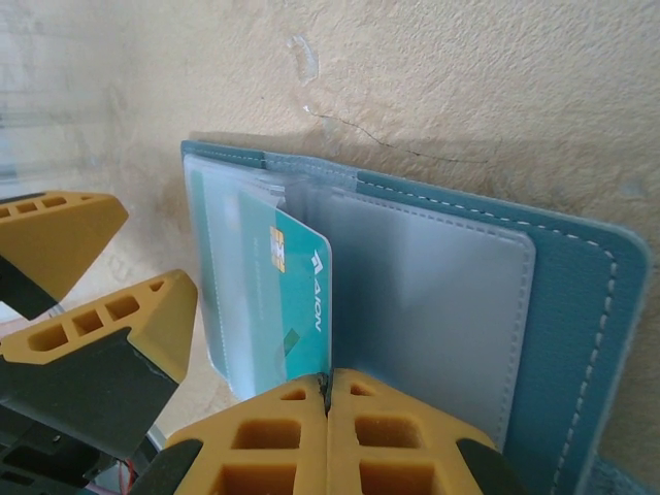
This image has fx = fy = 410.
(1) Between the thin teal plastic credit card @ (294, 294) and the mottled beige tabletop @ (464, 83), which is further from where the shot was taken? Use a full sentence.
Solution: Of the mottled beige tabletop @ (464, 83) and the thin teal plastic credit card @ (294, 294), the one sitting further away is the thin teal plastic credit card.
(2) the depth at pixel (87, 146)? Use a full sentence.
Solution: Measured from the camera, pixel (87, 146) is 10.8 in away.
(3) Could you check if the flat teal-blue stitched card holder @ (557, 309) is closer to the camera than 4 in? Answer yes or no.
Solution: Yes.
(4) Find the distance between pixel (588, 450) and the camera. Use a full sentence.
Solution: Seen from the camera, pixel (588, 450) lies at a depth of 2.8 in.
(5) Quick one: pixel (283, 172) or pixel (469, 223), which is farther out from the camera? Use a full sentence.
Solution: Between pixel (283, 172) and pixel (469, 223), the one that lies farther from the camera is pixel (283, 172).
